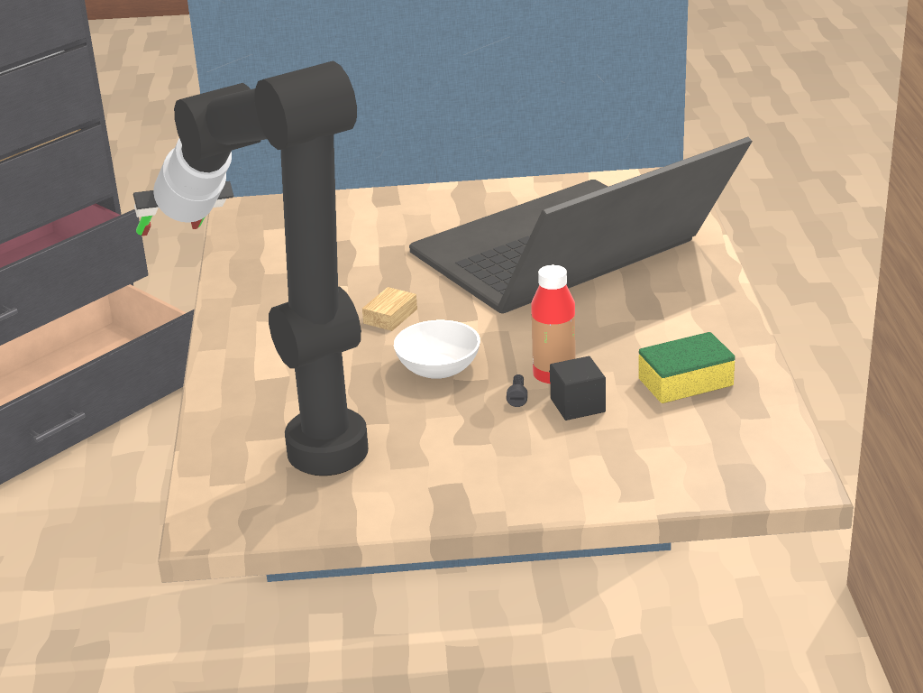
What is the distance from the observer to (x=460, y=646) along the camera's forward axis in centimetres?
254.8

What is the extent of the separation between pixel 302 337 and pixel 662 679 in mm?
1163

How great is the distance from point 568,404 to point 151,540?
4.415 ft

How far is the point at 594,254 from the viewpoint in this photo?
6.184ft

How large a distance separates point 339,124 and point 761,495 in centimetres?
54.5

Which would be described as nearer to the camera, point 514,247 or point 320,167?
point 320,167

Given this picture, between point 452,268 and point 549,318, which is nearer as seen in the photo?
point 549,318

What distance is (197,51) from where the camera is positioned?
87.19 inches

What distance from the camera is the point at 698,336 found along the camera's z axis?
1746 mm

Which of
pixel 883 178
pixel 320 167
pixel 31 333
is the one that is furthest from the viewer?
pixel 883 178

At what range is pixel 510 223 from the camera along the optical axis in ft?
6.738

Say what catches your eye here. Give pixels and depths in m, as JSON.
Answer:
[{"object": "bottle", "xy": [552, 321], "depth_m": 1.707}, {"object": "bolt", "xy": [517, 392], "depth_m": 1.701}]

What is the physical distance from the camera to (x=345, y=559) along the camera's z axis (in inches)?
60.33

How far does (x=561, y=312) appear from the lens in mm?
1703

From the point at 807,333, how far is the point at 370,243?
4.983 feet

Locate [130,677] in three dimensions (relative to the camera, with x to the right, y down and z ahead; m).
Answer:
(-0.522, 0.521, 2.521)

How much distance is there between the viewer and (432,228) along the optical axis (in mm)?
2077

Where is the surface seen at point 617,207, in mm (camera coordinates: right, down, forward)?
(177, -157, 1812)
